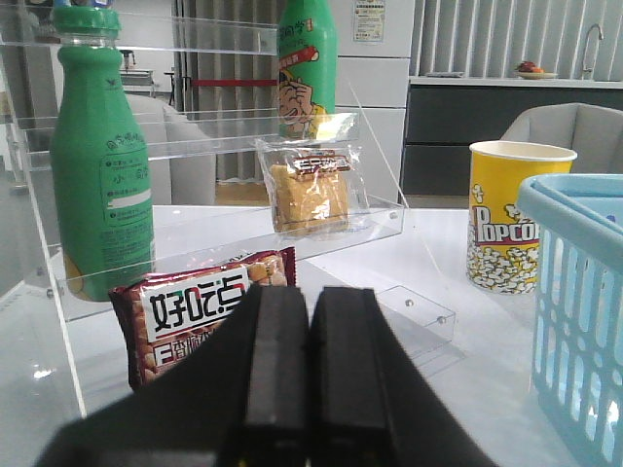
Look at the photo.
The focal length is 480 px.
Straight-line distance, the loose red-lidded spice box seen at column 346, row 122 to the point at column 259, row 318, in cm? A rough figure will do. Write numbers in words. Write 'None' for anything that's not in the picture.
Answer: None
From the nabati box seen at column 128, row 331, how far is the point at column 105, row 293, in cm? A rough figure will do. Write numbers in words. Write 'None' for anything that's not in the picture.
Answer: None
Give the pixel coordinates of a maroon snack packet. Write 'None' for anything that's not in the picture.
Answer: column 200, row 312
